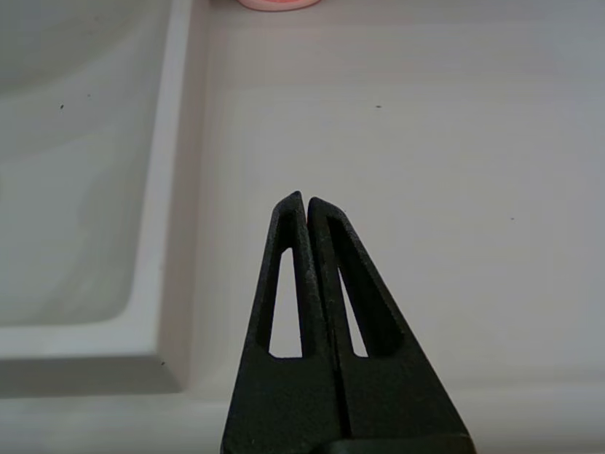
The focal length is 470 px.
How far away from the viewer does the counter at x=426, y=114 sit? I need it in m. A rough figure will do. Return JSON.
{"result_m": 0.36}

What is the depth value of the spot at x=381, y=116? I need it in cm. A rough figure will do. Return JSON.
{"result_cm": 35}

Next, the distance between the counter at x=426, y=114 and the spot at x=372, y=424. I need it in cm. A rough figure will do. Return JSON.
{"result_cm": 32}

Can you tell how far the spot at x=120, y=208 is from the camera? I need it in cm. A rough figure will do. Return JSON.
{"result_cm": 33}

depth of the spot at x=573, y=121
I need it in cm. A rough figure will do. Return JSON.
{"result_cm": 35}

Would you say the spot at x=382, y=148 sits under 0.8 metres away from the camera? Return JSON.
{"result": true}

